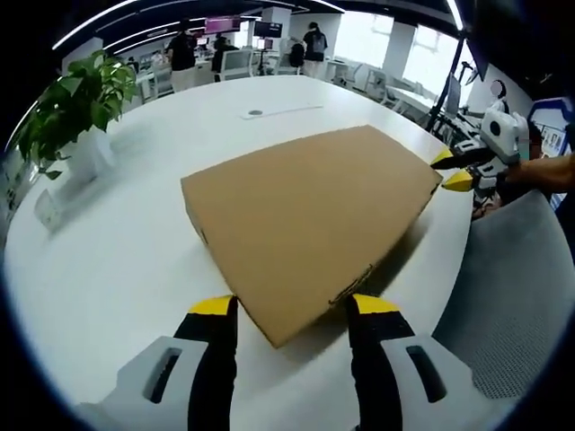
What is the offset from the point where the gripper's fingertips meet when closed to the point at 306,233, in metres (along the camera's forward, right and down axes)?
(0.005, 0.011, -0.037)

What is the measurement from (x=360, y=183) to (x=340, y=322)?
0.474 ft

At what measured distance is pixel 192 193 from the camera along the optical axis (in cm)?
13.7

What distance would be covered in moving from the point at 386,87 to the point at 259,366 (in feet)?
8.76

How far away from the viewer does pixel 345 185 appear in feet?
0.55

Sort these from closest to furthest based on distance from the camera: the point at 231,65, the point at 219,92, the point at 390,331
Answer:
1. the point at 390,331
2. the point at 219,92
3. the point at 231,65

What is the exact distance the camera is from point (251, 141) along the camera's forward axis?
14.57 inches

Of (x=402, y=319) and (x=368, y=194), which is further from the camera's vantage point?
(x=368, y=194)

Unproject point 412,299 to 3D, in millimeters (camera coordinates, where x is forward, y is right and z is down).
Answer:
(192, 153, 111)

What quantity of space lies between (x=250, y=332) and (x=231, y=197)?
13.1 cm

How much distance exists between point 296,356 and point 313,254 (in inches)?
4.59

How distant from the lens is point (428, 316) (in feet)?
0.58

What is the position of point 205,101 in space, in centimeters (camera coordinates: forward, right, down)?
(55.0, -32.6, -41.2)

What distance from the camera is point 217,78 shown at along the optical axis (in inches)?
79.33

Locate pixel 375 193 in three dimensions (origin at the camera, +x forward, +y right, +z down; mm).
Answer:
(165, 76, -19)

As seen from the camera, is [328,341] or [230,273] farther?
[328,341]

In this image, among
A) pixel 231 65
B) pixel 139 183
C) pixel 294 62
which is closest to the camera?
pixel 139 183

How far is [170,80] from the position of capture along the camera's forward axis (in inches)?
66.62

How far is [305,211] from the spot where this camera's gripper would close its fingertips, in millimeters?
56

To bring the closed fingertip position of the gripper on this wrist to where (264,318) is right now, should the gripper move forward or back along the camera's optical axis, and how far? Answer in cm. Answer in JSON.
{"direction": "back", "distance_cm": 3.3}

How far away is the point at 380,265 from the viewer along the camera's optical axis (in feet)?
0.73

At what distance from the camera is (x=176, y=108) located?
1.667 feet

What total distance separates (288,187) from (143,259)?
0.21 meters

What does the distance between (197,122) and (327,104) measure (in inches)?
17.66

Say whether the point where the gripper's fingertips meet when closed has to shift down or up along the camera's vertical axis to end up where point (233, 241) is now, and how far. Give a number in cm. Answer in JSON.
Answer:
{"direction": "up", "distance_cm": 3.3}

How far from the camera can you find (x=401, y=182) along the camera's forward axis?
0.605ft

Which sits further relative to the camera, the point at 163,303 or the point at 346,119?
the point at 346,119
